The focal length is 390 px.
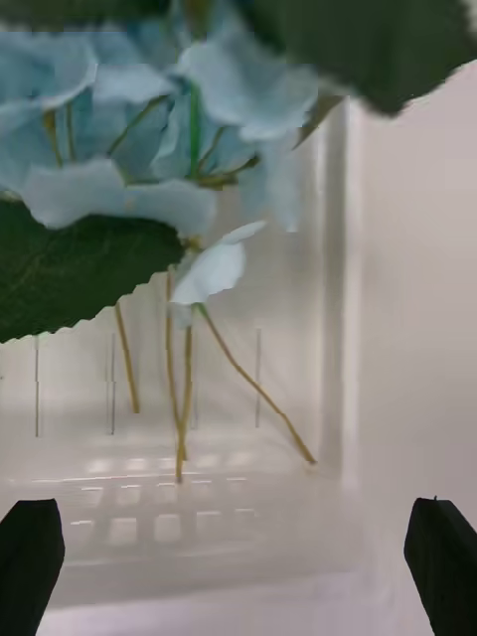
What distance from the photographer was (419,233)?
323mm

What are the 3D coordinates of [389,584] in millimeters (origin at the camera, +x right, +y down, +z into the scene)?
(129, 226, 326)

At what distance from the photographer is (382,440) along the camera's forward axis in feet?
1.05

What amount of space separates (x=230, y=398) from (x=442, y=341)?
0.19 meters

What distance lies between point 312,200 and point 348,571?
303 mm

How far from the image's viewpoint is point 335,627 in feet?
1.05

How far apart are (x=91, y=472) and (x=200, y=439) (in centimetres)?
7.7

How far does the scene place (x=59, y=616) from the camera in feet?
0.81

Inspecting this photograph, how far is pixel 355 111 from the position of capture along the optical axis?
31.0 cm

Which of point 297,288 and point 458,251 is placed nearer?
point 297,288

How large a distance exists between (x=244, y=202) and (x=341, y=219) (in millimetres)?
81

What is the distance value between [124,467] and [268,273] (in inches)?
6.79

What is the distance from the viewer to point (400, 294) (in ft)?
1.05

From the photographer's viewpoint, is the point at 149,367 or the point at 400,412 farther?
the point at 400,412

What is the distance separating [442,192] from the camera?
1.068ft

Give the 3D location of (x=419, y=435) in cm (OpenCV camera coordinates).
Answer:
(15.5, 9.9, 32.7)

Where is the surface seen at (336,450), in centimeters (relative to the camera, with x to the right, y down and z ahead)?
(8.1, 10.7, 31.5)

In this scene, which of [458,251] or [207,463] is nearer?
[207,463]

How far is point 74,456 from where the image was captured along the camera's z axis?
0.27m

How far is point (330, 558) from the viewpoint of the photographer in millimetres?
316
